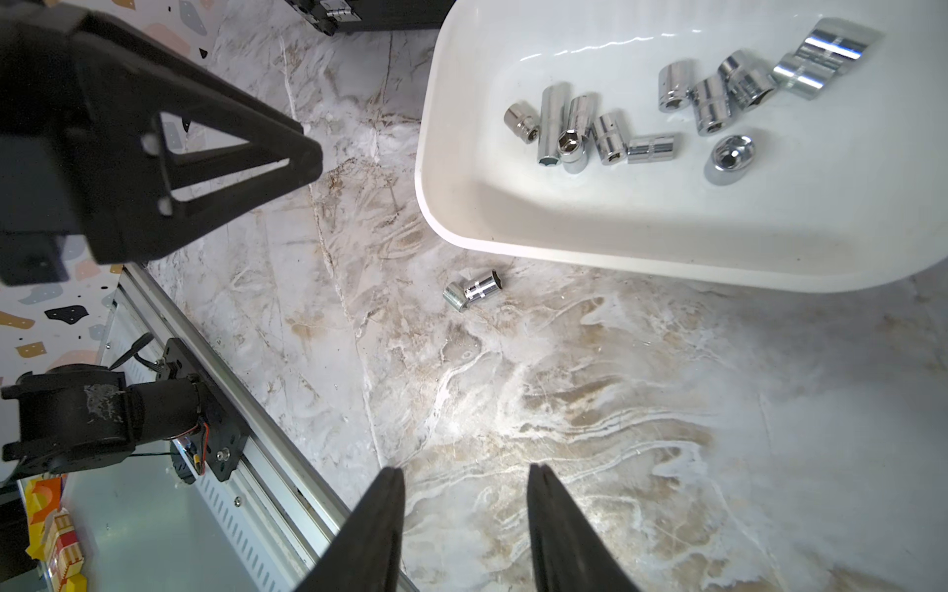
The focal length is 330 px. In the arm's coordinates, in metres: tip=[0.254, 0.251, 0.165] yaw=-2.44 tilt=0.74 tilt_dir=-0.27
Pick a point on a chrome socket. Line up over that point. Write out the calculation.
Chrome socket: at (748, 81)
Where the gripper would land: (570, 401)
Offset right in the picture ≈ 0.105 m
Offset up in the picture ≈ 0.171 m
Picture right, in the arm's axes = (cos(yaw), sin(yaw)) = (cos(-2.44), sin(-2.44)) = (-0.764, -0.645)
Picture up, in the arm's axes = (-sin(yaw), cos(yaw)) = (0.645, -0.764)
Move = offset right × picture right + offset up × picture up = 0.105 × (-0.764, -0.645) + 0.171 × (0.645, -0.764) = (0.030, -0.198) m
Target = tip + move = (0.254, 0.251) + (0.030, -0.198) = (0.284, 0.053) m
Length of the move = √(0.030² + (-0.198)²) = 0.200 m
Already lined up (within 0.02 m)? 0.200 ≥ 0.02, so no
